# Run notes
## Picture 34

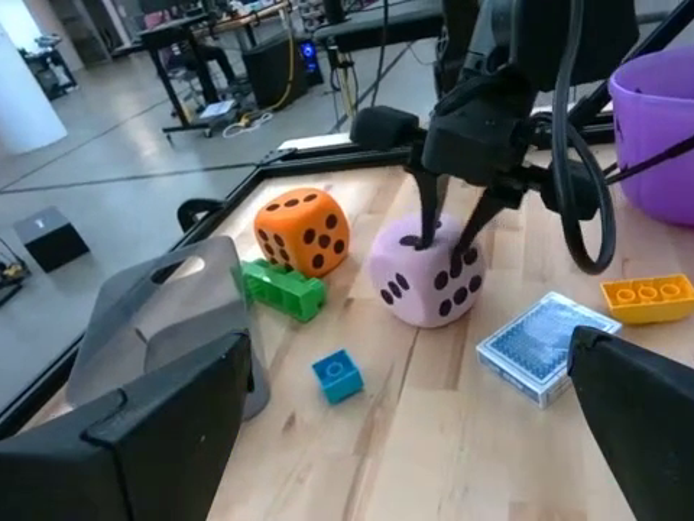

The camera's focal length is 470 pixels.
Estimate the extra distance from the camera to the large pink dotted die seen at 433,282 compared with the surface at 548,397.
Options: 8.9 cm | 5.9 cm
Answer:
5.9 cm
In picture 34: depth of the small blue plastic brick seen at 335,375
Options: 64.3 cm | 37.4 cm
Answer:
37.4 cm
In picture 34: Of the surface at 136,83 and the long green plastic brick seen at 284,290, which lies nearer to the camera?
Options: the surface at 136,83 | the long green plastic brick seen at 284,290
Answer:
the long green plastic brick seen at 284,290
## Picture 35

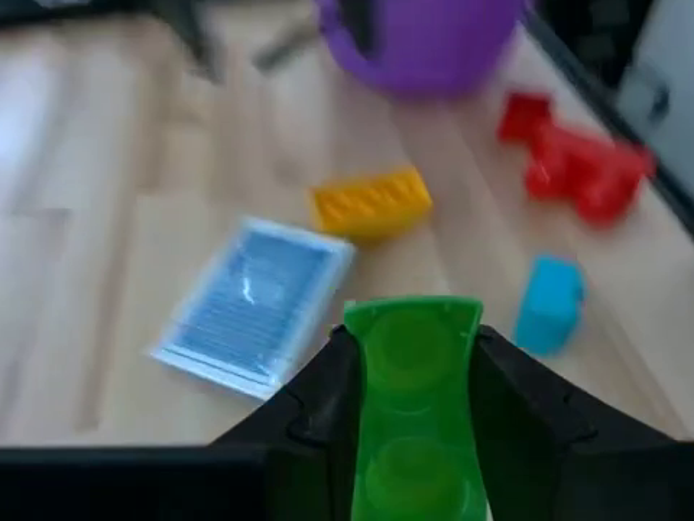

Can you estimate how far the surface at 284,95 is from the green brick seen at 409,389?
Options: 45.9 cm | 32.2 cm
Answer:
32.2 cm
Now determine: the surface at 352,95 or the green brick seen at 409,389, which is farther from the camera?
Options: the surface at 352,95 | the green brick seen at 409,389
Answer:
the surface at 352,95
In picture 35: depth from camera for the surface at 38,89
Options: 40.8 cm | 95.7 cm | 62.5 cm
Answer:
40.8 cm
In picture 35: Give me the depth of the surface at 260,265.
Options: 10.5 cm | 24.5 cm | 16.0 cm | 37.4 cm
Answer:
24.5 cm
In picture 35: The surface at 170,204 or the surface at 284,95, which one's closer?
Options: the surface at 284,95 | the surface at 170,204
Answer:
the surface at 170,204
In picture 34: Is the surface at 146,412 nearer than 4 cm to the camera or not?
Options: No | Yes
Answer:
No
